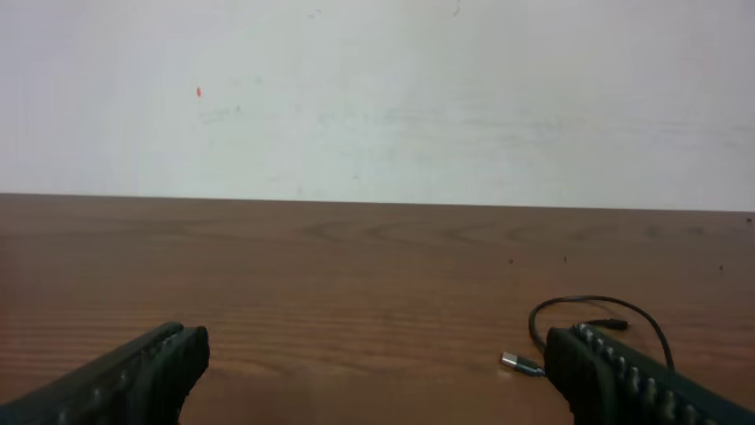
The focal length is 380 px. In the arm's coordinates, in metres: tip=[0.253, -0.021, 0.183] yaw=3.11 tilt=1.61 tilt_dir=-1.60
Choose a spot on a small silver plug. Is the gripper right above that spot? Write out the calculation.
Small silver plug: at (511, 361)
Going straight down, the gripper lands: below the picture
Offset right in the picture ≈ 0.128 m
Offset up in the picture ≈ 0.182 m
Picture right, in the arm's axes = (cos(yaw), sin(yaw)) = (cos(3.11), sin(3.11)) = (-1.000, 0.032)
Picture up, in the arm's axes = (-sin(yaw), cos(yaw)) = (-0.032, -1.000)
Move = offset right × picture right + offset up × picture up = 0.128 × (-1.000, 0.032) + 0.182 × (-0.032, -1.000) = (-0.134, -0.178) m
Target = tip + move = (0.253, -0.021) + (-0.134, -0.178) = (0.119, -0.199) m
Length of the move = √((-0.134)² + (-0.178)²) = 0.223 m
Lined up (within 0.02 m)? 0.223 ≥ 0.02, so no
